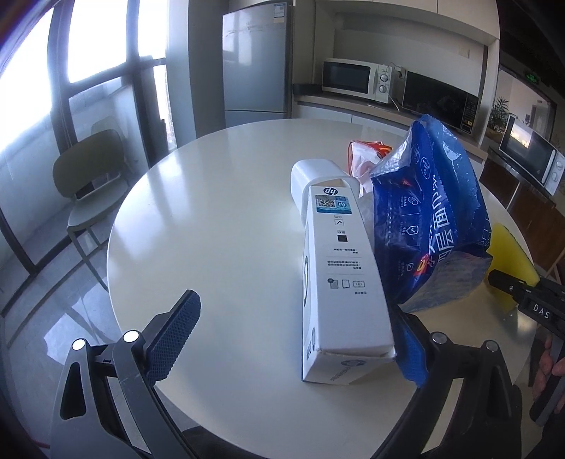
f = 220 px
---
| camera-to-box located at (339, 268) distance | 96mm |
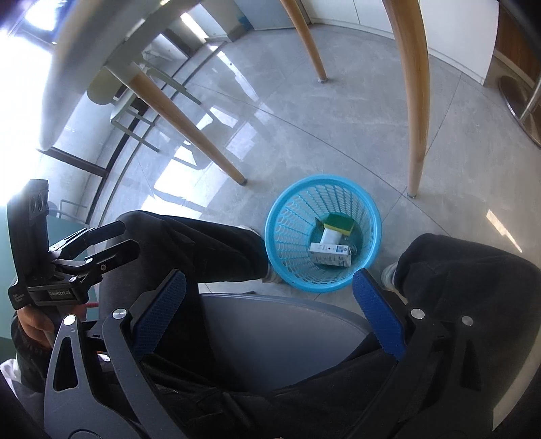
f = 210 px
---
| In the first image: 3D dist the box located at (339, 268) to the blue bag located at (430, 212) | 68mm |
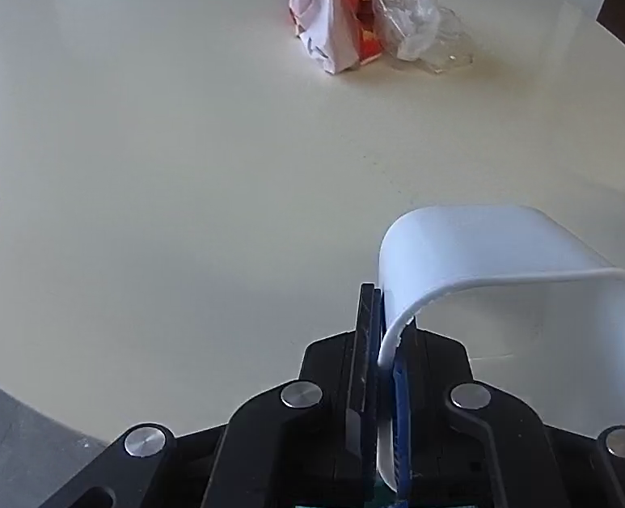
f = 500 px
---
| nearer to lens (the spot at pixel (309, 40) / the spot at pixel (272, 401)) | the spot at pixel (272, 401) |
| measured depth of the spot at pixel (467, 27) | 430mm |
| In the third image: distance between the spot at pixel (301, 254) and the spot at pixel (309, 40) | 187mm |
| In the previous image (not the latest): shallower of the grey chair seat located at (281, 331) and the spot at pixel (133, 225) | the grey chair seat located at (281, 331) |
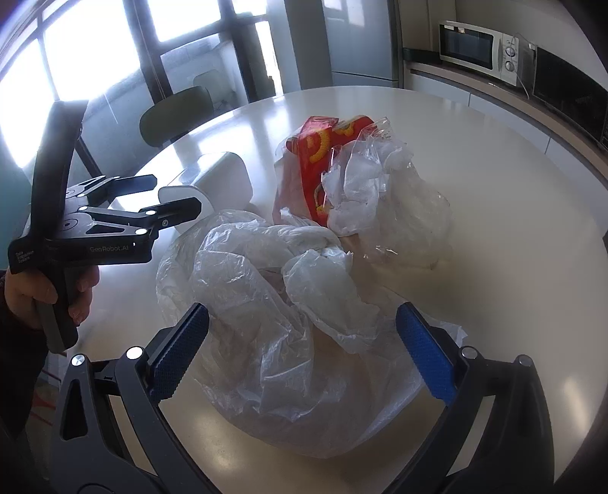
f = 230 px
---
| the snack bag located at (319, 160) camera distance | 148mm |
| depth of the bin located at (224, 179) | 174mm |
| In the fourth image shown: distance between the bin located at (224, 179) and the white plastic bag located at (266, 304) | 118mm |
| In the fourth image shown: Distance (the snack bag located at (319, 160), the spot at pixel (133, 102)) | 2929mm |
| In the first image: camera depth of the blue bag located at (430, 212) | 107mm |
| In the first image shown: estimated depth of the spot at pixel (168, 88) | 1323mm |
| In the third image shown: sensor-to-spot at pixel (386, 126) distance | 310mm |
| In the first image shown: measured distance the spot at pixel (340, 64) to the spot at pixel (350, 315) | 1436mm |
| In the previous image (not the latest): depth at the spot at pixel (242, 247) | 237mm |
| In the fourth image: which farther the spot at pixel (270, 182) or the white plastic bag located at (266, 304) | the spot at pixel (270, 182) |
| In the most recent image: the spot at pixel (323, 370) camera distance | 93mm |
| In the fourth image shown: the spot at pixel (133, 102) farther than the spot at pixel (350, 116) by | 1423mm |
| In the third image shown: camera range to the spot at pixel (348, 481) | 72mm |
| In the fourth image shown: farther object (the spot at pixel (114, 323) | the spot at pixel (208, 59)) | the spot at pixel (208, 59) |
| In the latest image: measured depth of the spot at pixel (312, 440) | 80mm |
